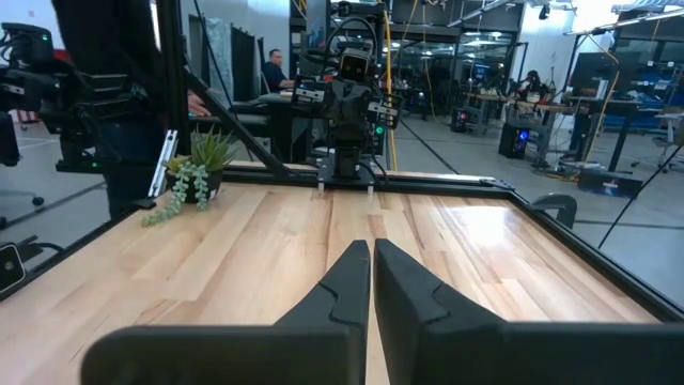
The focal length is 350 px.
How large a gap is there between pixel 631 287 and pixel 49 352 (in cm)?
64.3

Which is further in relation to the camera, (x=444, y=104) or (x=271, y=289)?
(x=444, y=104)

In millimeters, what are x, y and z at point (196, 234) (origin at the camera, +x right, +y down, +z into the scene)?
(-217, 60, 524)

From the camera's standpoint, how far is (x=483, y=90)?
5.673m

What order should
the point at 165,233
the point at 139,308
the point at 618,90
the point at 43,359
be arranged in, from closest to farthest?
the point at 43,359
the point at 139,308
the point at 165,233
the point at 618,90

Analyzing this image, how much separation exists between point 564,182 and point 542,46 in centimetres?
240.2

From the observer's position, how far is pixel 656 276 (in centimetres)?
221.0

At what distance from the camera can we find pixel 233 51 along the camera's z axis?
17.292ft

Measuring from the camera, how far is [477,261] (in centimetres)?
49.7

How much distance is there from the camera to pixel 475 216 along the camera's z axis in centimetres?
66.2

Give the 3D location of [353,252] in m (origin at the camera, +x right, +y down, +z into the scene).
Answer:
(0.004, 0.015, 0.093)

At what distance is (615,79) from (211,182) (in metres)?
5.090

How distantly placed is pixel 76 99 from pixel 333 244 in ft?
2.096

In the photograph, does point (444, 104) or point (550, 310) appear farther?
point (444, 104)

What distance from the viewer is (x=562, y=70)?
16.747 feet

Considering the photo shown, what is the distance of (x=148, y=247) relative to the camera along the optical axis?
47.7cm

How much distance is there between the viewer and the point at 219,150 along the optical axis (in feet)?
2.064

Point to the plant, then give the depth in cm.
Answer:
(195,164), 61.5 cm
